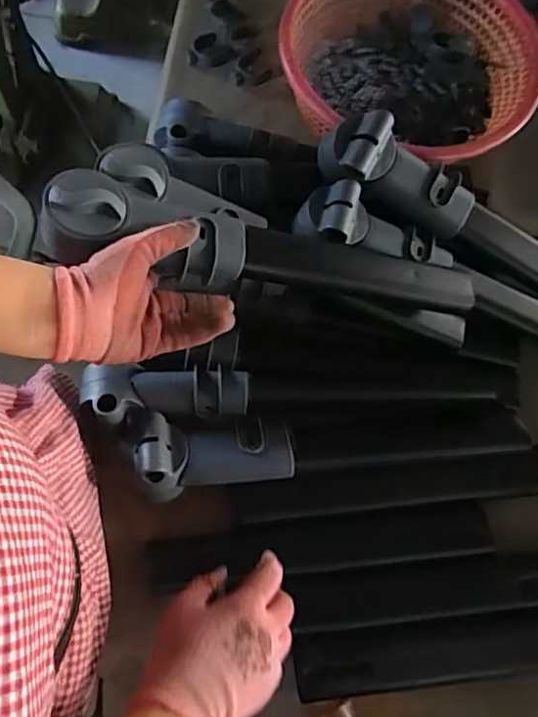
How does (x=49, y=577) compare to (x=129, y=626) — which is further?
(x=129, y=626)

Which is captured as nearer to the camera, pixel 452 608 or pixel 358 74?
pixel 452 608

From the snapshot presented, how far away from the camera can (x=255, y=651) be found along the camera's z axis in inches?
16.35

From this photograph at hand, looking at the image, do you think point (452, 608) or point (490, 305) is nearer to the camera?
point (452, 608)

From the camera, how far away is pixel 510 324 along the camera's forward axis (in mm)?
637

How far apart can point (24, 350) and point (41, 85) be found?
1.229 metres

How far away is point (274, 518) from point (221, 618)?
147 millimetres

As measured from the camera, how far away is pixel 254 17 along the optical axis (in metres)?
0.762

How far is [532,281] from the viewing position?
0.637 meters

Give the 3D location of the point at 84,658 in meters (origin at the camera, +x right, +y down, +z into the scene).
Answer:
(-0.128, 0.204, 0.388)

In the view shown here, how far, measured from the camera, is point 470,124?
70.0 centimetres

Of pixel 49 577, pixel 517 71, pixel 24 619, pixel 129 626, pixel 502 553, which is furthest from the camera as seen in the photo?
pixel 517 71

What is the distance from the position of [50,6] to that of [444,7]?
1414 mm

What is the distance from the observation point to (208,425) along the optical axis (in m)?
0.562

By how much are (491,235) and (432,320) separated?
122mm

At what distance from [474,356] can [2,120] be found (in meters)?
1.223

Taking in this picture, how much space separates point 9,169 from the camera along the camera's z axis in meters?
1.315

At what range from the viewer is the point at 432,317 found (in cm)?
57.7

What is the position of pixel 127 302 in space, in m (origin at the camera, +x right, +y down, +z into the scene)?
(-0.103, -0.041, 0.394)

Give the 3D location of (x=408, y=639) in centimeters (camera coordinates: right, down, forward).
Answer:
(11.9, 24.7, 53.4)

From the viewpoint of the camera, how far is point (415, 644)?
1.748 ft

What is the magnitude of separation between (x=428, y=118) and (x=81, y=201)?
1.633 ft

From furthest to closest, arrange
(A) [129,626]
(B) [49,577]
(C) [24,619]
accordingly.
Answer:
(A) [129,626], (B) [49,577], (C) [24,619]
